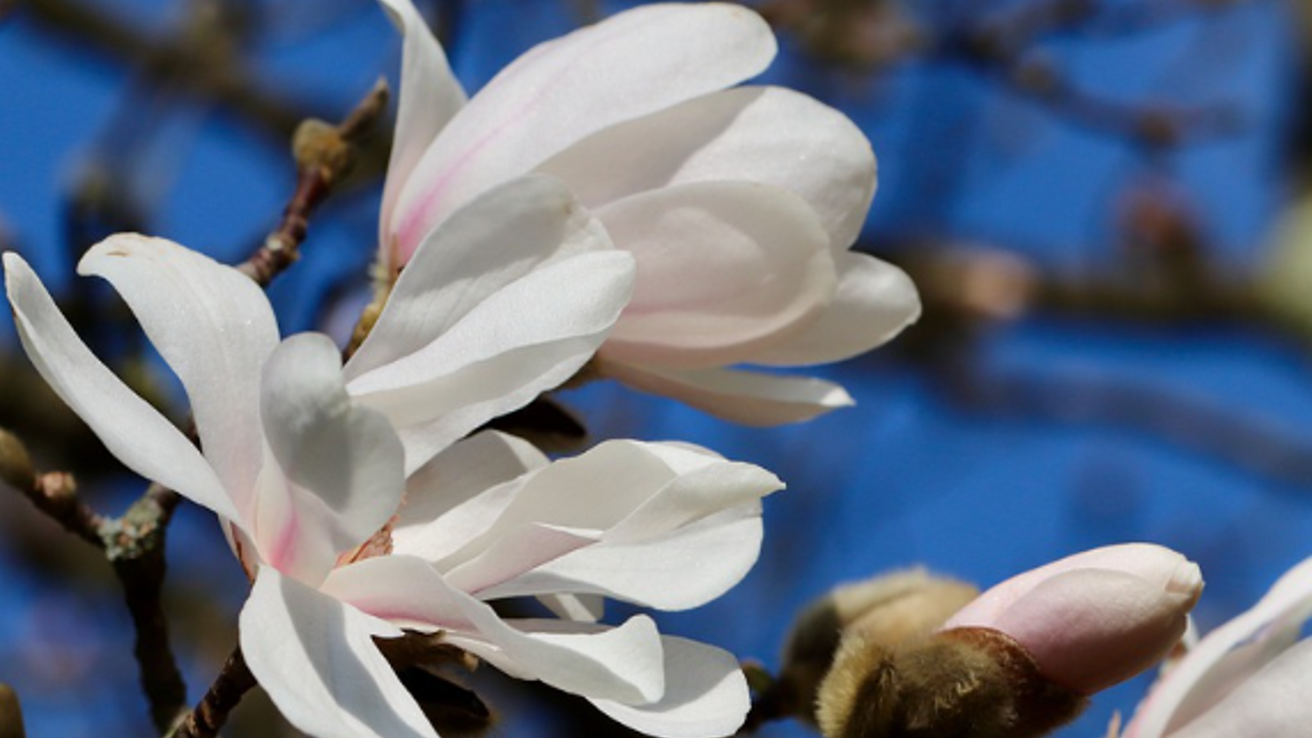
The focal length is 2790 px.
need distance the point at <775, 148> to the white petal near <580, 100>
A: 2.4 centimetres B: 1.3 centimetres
A: 2.4 centimetres
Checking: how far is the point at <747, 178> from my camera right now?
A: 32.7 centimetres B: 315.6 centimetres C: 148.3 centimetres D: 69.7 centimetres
A: 32.7 centimetres
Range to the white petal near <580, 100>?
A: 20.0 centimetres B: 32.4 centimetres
B: 32.4 centimetres
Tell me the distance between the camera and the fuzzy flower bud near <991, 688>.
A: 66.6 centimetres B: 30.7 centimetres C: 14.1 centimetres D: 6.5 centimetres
B: 30.7 centimetres
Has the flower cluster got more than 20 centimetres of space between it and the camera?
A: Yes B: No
A: Yes
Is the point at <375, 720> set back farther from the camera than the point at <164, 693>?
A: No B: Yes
A: No
